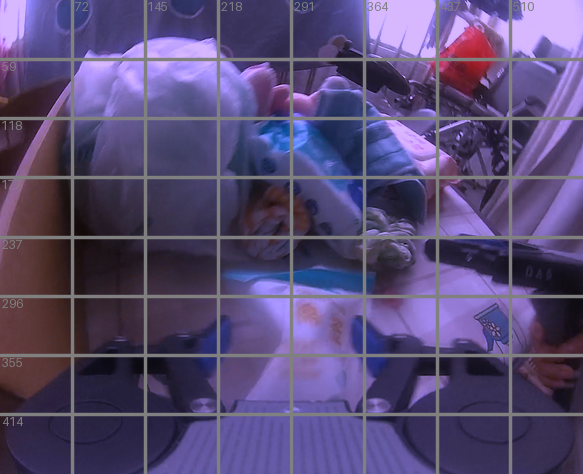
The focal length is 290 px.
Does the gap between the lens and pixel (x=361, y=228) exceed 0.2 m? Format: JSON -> {"estimate": true}
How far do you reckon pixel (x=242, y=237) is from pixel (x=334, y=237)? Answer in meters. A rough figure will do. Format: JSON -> {"estimate_m": 0.08}
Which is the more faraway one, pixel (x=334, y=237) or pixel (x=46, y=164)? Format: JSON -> {"estimate": "pixel (x=334, y=237)"}
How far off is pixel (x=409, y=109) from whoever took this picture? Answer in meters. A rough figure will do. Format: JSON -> {"estimate_m": 1.13}
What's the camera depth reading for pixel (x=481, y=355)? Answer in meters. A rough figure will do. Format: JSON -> {"estimate_m": 0.08}
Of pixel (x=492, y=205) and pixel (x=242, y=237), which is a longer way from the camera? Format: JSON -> {"estimate": "pixel (x=492, y=205)"}
